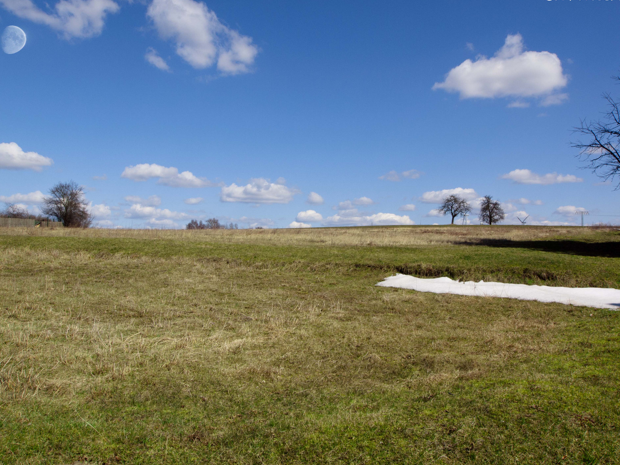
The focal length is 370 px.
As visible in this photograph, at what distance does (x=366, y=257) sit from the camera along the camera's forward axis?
2068 cm

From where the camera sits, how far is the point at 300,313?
10954 mm

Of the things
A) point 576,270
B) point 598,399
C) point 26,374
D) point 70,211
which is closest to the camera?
point 598,399

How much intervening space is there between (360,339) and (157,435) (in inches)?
197

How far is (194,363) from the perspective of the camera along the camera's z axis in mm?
6906

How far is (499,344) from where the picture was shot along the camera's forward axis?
7924 mm

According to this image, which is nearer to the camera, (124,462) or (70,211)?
(124,462)

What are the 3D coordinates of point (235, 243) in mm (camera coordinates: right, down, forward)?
(-5493, 868, 27680)

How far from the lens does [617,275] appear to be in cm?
1521

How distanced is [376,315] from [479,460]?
709 centimetres

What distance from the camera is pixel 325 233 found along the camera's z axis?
4628 centimetres

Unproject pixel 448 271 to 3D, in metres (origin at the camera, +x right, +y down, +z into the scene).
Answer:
(6.50, 1.87, 17.52)

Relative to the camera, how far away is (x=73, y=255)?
22786mm

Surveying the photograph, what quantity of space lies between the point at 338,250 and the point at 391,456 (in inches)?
770

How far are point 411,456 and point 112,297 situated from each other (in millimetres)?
11672

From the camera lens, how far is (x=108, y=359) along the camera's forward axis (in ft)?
22.7

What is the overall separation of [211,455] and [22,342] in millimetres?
6074

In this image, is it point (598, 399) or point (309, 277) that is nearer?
point (598, 399)

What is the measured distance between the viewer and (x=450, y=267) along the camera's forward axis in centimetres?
1779

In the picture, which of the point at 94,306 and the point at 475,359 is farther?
the point at 94,306

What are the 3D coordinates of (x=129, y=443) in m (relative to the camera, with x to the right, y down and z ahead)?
(-2.10, 2.45, 4.34)

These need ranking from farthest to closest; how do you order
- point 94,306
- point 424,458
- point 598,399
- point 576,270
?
point 576,270 > point 94,306 > point 598,399 > point 424,458

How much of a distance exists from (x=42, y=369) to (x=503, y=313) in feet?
37.3
